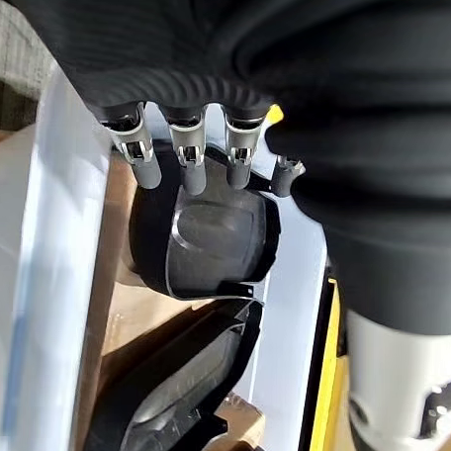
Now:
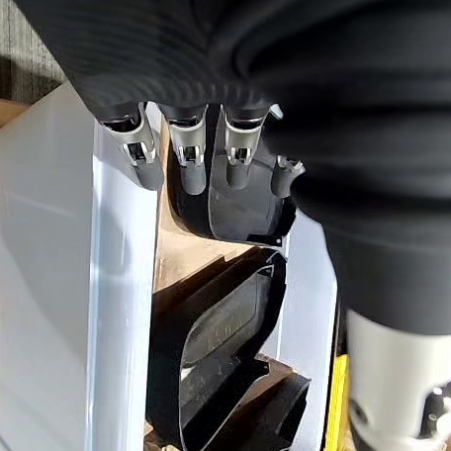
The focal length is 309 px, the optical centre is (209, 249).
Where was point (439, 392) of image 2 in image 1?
on the gripper
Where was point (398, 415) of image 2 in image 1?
on the gripper
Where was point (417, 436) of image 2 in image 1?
on the gripper
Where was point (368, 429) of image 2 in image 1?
on the gripper
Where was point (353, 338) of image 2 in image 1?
on the gripper
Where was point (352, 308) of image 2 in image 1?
on the gripper
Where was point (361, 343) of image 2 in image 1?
on the gripper
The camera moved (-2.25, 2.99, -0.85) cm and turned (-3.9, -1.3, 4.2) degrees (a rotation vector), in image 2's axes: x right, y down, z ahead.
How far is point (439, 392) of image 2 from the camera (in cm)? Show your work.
Match in image 1: it moves with the camera, so can't triangulate
Estimated depth ≈ 6.4 cm
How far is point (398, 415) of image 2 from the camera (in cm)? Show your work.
Match in image 1: it moves with the camera, so can't triangulate
Estimated depth ≈ 6.7 cm
